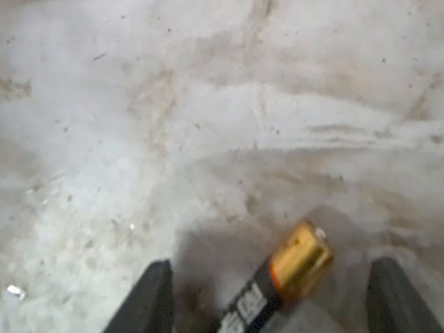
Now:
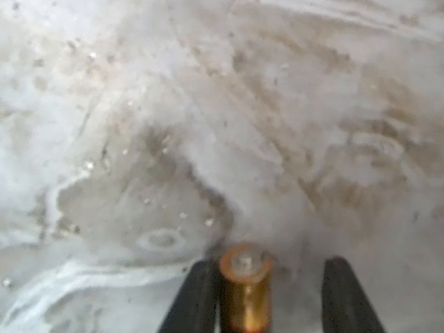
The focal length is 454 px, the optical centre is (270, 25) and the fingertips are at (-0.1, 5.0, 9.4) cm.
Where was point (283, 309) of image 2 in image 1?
out of view
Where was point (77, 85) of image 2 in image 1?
[121, 257]
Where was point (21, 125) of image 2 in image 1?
[78, 307]
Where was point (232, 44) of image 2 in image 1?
[243, 190]
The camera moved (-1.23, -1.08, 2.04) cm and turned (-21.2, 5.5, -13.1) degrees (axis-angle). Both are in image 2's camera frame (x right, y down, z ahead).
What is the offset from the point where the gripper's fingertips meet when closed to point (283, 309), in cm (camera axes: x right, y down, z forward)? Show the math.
Match in image 1: out of view, so can't triangulate
Depth by eye ≈ 9.9 cm
Right of the camera ≈ 0.3 cm
Down from the camera ≈ 5.8 cm
From the fingertips = (right, down, depth) − fingertips = (0.3, 5.8, 9.9) − (-0.1, 5.0, 9.4) = (0.4, 0.8, 0.5) cm
Would the fingertips close on that exact spot? yes
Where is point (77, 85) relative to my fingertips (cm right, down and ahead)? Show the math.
Match in image 1: (121, 257)
Lens distortion: small, but non-square pixels can throw off triangulation
Depth by eye ≈ 8.7 cm
Right of the camera = (x − centre x) × depth / focal length = (77 − 270) × 8.7 / 454 = -3.7 cm
Down from the camera = (y − centre y) × depth / focal length = (85 − 25) × 8.7 / 454 = 1.1 cm
From the fingertips = (right, down, depth) − fingertips = (-3.7, 1.1, 8.7) − (-0.1, 5.0, 9.4) = (-3.6, -3.9, -0.7) cm
Would the fingertips close on that exact spot? no
